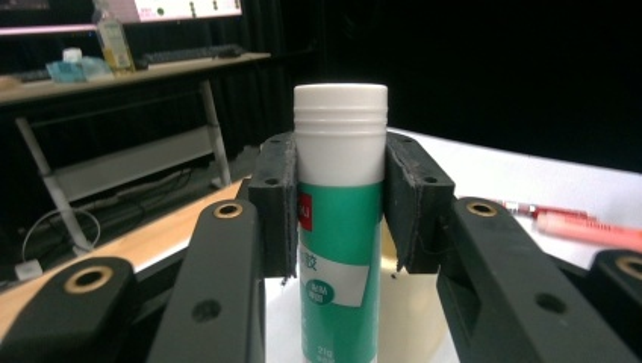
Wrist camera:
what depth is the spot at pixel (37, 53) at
46.7 in
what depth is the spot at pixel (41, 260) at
54.7 in
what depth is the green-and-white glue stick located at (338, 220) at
3.8 in
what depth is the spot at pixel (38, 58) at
46.9 in
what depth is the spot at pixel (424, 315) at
6.7 in
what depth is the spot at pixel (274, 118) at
96.8 in
